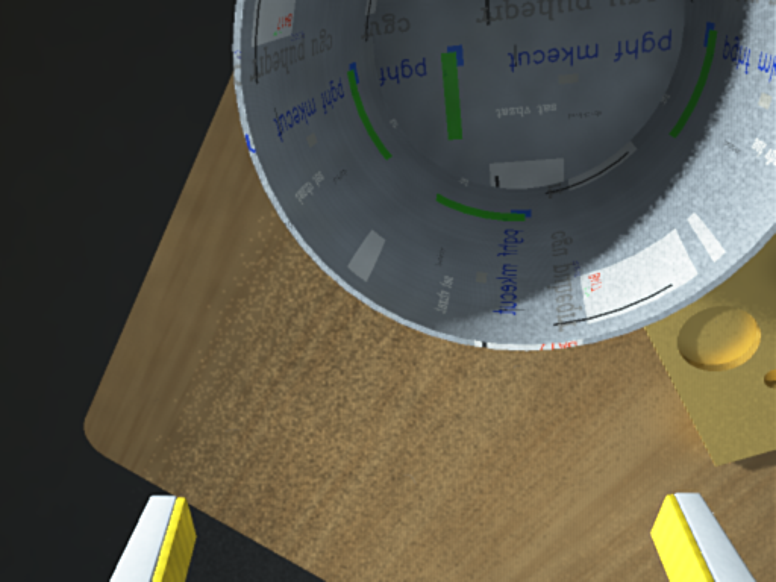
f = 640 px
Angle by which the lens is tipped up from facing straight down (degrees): 29 deg
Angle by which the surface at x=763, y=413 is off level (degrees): 0 deg
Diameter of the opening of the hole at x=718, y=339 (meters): 0.028 meters
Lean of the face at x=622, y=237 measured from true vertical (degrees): 5 deg
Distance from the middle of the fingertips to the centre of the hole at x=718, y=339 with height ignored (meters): 0.098 meters
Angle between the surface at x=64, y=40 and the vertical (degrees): 90 deg
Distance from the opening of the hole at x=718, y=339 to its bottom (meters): 0.005 meters
